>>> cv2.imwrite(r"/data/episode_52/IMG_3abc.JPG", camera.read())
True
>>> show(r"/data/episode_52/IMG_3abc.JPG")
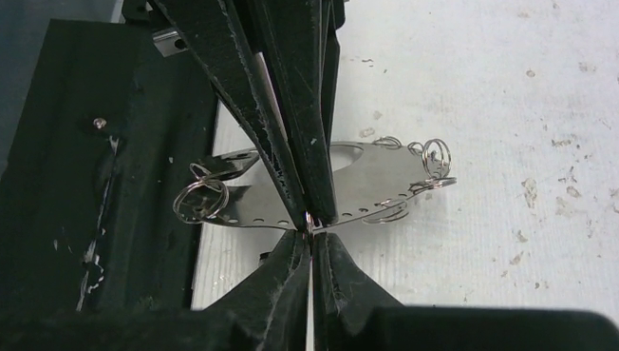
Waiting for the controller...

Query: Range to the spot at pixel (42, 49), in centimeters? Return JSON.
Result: {"answer_cm": 31.6}
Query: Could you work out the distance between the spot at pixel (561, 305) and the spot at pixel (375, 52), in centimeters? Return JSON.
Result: {"answer_cm": 22.4}
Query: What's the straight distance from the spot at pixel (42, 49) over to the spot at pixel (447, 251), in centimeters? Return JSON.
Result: {"answer_cm": 33.1}
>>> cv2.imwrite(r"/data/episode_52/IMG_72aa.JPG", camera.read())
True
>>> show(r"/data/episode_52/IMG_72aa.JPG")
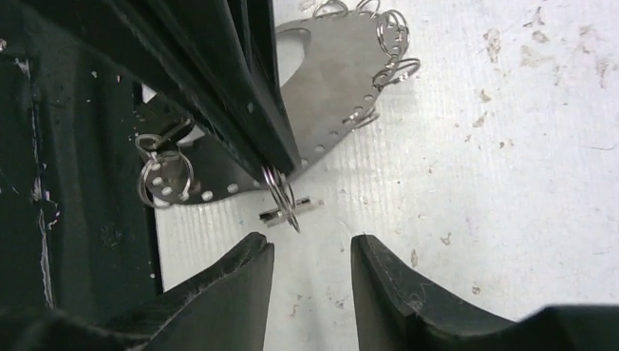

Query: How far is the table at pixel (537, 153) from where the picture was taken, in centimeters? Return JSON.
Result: {"answer_cm": 26.3}
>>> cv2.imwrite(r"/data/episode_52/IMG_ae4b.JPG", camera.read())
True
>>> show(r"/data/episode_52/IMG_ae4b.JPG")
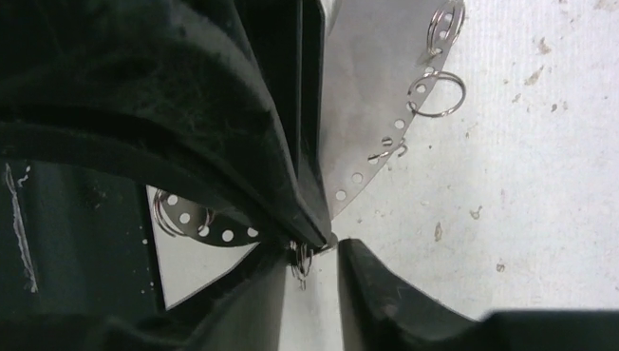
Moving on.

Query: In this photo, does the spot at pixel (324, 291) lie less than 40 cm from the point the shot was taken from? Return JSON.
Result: {"answer": true}
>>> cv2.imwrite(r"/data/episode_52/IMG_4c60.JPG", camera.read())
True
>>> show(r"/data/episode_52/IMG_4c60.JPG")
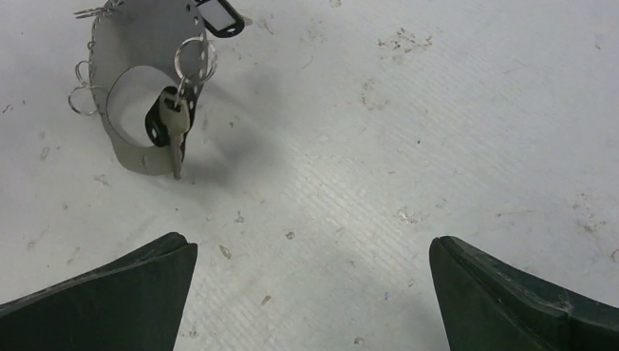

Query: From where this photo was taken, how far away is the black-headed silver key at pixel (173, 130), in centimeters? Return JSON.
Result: {"answer_cm": 23.6}
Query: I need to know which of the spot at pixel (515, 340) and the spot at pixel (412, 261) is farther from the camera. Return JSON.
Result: {"answer": "spot at pixel (412, 261)"}
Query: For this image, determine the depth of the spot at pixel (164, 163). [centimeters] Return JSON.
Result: {"answer_cm": 27.6}
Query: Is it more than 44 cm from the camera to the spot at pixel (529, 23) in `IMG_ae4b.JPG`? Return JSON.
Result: {"answer": false}
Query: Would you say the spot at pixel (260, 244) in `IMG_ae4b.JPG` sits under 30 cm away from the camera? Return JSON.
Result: {"answer": true}
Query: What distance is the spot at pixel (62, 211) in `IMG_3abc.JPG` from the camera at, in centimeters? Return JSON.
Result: {"answer_cm": 27.1}
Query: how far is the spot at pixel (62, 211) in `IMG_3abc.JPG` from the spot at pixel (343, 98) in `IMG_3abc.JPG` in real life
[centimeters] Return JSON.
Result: {"answer_cm": 20.8}
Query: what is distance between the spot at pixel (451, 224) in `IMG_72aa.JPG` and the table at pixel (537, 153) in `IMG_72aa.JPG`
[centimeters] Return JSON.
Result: {"answer_cm": 7.4}
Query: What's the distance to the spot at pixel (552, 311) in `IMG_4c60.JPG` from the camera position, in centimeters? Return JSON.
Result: {"answer_cm": 7.5}
